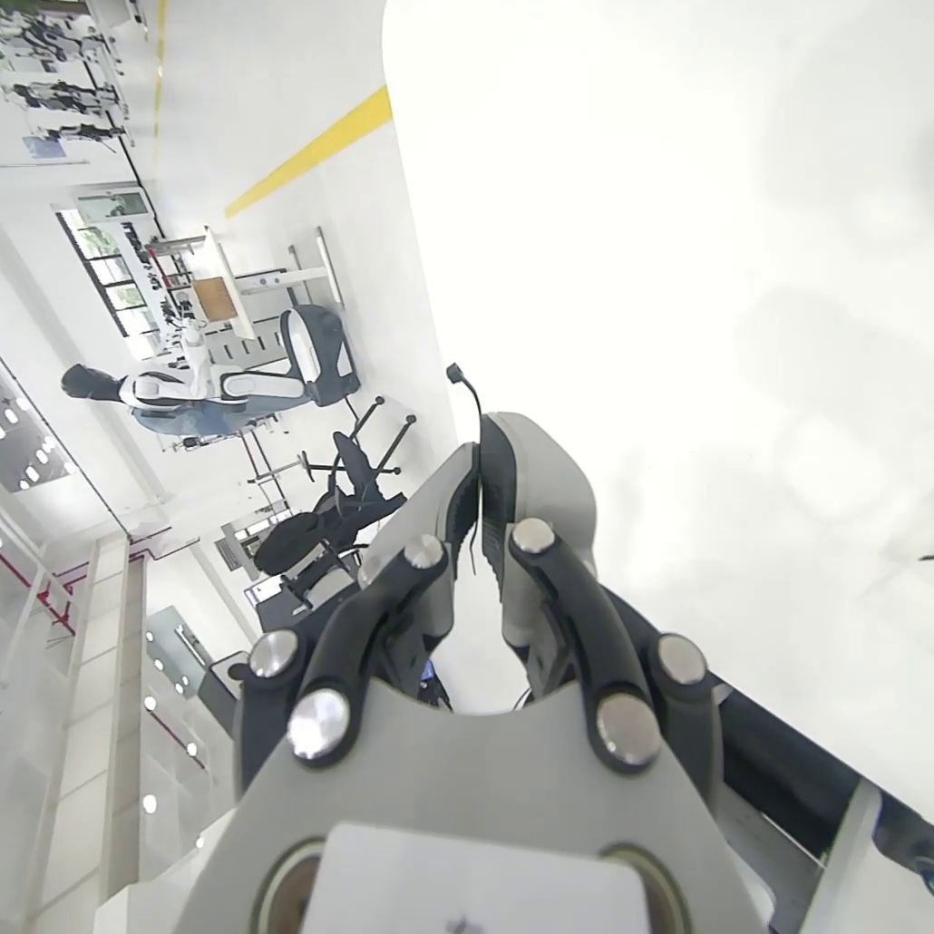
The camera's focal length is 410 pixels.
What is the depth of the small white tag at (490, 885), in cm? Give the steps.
True size ≈ 3.5 cm
Edge pixels: (315, 885), (641, 885)
Size in the image = 641 - 315 = 326 px
Depth = focal length * true size / size in the image = 410 * 3.5 / 326 = 4.4 cm
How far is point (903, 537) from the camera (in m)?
0.212
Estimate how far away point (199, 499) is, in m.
5.843
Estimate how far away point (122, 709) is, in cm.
449.8
